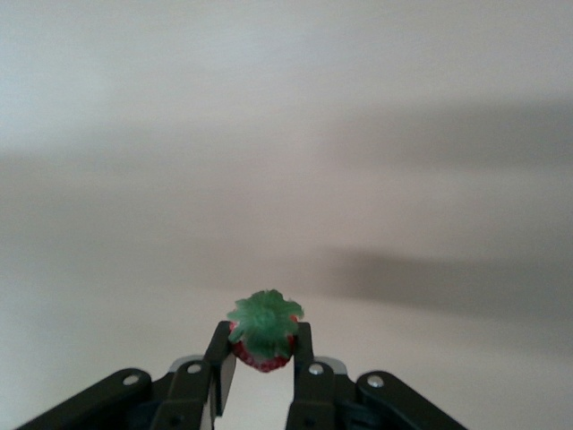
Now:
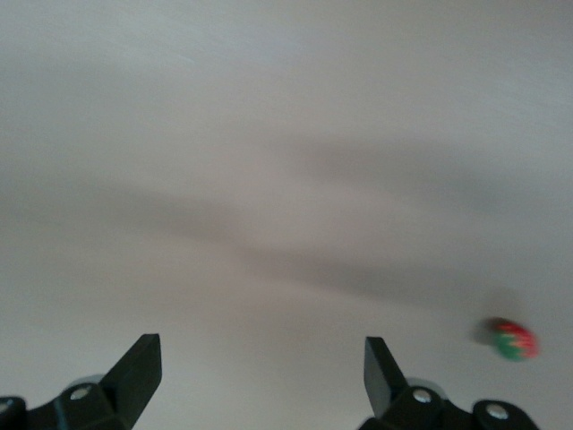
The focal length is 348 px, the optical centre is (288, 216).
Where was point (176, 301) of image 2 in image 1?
[512, 335]
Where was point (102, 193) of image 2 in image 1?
[393, 188]
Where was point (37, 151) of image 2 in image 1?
[296, 146]
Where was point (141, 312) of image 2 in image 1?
[449, 354]
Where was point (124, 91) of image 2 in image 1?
[434, 12]
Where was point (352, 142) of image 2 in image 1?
out of view
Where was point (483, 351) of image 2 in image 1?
out of view
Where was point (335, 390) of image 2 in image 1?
out of view
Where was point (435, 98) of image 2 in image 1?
out of view
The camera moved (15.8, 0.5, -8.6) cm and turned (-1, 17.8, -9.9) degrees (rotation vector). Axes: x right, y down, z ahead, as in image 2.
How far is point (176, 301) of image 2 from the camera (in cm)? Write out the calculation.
Same point in image 1: (512, 335)
Lens distortion: small
Corrected for the turn = (512, 335) rotated by (1, -17.8, 9.9) degrees = (362, 338)
Parallax in x = 362 − 176 = 186 px
Pixels from centre = 362 − 288 = 74 px
Depth = (focal length × move right − pixels from centre × move ahead) ÷ parallax = (348 × 15.8 − 74 × (-8.6)) ÷ 186 = (5498.4 − (-636.4)) ÷ 186 = 6134.8 ÷ 186 = 33.0 cm
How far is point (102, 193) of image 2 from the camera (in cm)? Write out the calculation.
Same point in image 1: (393, 188)
Lens distortion: small
Corrected for the turn = (393, 188) rotated by (1, -17.8, 9.9) degrees = (286, 192)
Parallax in x = 286 − 102 = 184 px
Pixels from centre = 286 − 288 = -2 px
Depth = (focal length × move right − pixels from centre × move ahead) ÷ parallax = (348 × 15.8 − (-2) × (-8.6)) ÷ 184 = (5498.4 − 17.2) ÷ 184 = 5481.2 ÷ 184 = 29.8 cm
